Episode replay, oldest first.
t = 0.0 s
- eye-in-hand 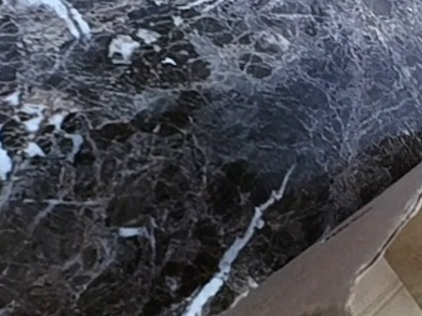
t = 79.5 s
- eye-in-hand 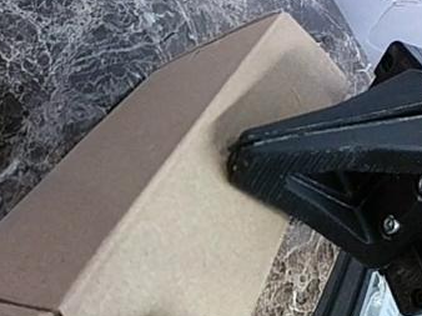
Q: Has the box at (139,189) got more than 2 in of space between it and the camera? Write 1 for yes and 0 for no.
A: 1
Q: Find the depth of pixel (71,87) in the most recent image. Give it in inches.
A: Estimated at 8.4 in.
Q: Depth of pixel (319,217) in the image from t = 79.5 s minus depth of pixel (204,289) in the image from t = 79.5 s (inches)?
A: About 1.3 in.
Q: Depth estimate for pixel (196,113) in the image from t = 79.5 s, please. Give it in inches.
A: Close to 5.4 in.
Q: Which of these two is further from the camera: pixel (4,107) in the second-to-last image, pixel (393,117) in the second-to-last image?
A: Looks like pixel (393,117) in the second-to-last image.
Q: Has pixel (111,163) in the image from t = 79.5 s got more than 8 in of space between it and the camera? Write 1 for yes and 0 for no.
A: 0
